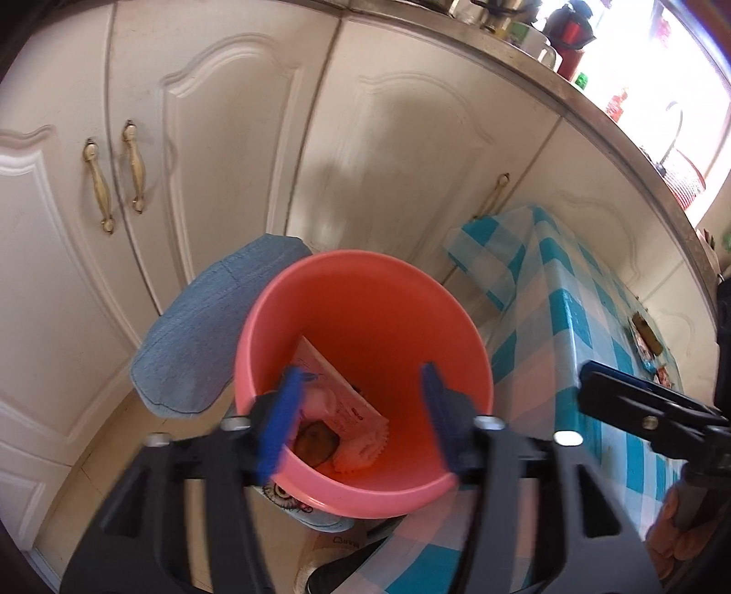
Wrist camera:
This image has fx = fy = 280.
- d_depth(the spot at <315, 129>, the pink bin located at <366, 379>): 11.5 cm
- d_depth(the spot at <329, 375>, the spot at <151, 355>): 13.9 cm
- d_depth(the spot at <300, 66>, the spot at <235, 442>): 29.0 cm
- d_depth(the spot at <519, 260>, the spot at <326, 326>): 10.1 cm
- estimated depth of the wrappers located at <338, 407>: 32.7 cm
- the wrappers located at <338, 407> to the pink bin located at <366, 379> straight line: 7.5 cm
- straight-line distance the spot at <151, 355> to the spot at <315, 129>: 52.3 cm
